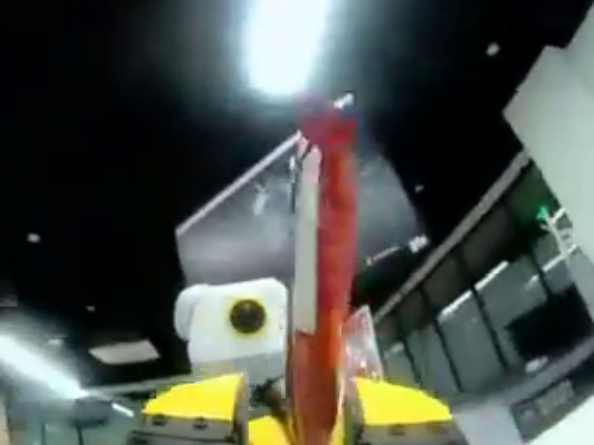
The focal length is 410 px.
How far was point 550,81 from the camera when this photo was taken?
7.556ft

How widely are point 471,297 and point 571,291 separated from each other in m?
1.361

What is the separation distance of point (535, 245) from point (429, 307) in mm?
1824

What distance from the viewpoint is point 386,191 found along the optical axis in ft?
2.332

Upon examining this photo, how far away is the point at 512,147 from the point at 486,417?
2.359m

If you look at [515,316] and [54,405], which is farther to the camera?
[54,405]

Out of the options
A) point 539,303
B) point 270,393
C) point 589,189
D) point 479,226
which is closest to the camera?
point 270,393

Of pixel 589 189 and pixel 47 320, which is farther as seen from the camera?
pixel 47 320

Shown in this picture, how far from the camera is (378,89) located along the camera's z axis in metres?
2.418

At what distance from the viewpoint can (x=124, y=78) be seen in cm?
195.5

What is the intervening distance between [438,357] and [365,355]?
15.027 feet

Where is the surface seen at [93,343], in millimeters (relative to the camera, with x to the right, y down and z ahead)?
(-2456, 1520, 4378)

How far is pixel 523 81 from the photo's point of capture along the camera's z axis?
254.3 centimetres

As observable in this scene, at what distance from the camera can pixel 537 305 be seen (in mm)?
3318

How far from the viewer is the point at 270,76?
1975 millimetres

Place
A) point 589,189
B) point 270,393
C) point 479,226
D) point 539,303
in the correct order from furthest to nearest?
point 479,226 > point 539,303 > point 589,189 > point 270,393

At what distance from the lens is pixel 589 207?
84.38 inches

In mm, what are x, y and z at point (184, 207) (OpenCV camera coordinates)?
(-814, -103, 2872)

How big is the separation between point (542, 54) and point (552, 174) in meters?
0.860

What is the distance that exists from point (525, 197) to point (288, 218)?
11.098 feet

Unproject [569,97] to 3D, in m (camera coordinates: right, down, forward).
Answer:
(1.822, -0.796, 2.177)

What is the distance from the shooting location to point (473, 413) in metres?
1.929

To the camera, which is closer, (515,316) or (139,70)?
(139,70)
